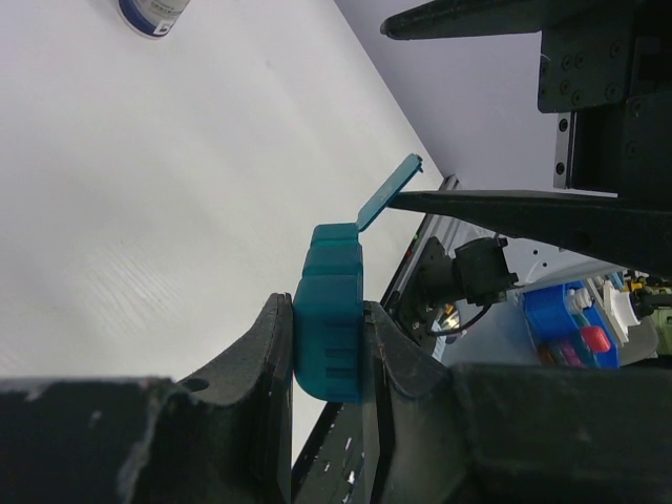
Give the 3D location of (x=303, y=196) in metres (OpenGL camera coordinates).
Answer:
(-0.041, 0.071, -0.509)

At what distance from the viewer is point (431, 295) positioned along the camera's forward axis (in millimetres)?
615

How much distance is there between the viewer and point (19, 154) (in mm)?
301

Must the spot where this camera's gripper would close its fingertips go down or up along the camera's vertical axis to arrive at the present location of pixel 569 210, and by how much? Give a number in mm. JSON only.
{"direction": "up", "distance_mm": 34}

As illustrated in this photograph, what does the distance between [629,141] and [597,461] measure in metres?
0.158

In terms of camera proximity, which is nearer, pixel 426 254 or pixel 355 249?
pixel 355 249

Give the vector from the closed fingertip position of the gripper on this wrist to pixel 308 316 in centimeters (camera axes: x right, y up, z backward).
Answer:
(-0.5, -0.1, 2.4)

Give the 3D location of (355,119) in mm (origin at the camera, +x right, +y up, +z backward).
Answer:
(29, 211, -645)

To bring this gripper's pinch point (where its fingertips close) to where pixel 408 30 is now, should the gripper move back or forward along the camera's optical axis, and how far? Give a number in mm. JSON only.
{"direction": "forward", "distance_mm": 18}

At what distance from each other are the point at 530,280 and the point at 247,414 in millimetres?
511

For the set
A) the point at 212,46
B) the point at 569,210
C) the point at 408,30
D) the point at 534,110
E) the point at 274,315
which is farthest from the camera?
the point at 534,110

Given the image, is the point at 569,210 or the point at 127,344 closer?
the point at 569,210

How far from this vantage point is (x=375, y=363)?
0.289ft

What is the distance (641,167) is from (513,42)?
0.630 m

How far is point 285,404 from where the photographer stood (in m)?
0.106

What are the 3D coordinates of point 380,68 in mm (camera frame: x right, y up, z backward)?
(82, 348, -771)

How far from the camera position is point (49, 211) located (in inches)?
12.03

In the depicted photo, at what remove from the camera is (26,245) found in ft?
0.948

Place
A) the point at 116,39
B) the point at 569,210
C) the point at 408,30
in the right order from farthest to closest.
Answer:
the point at 116,39
the point at 408,30
the point at 569,210

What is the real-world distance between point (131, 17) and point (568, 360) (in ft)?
3.116

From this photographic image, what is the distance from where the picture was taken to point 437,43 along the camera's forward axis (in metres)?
0.709

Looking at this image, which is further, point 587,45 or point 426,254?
point 426,254

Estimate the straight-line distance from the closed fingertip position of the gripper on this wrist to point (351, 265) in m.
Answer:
0.017

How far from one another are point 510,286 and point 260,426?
0.501 metres

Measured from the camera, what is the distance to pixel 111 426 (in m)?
0.032

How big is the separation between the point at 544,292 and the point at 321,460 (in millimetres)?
680

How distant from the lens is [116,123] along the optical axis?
36.2cm
